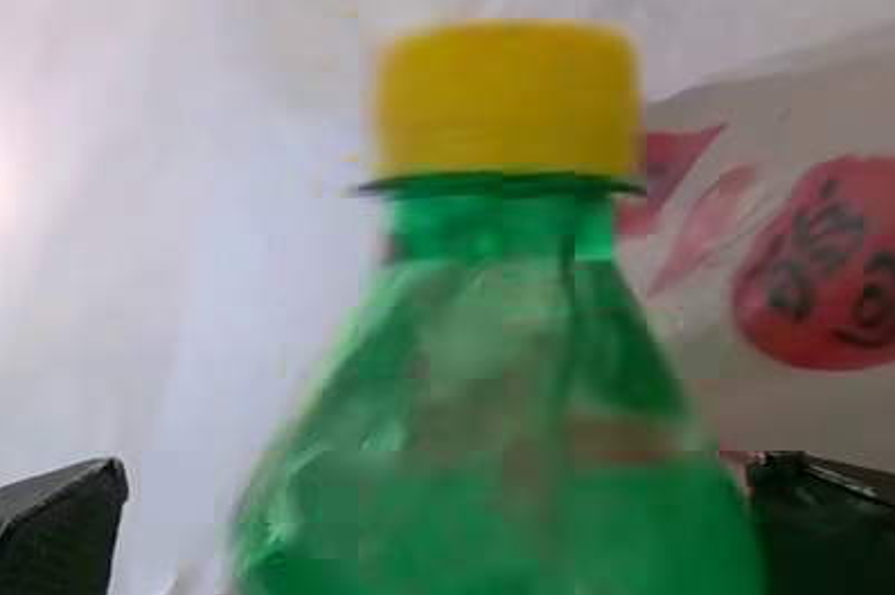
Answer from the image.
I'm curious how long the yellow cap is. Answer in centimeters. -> 2.5
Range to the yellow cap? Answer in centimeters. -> 7.8
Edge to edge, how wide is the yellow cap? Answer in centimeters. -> 1.3
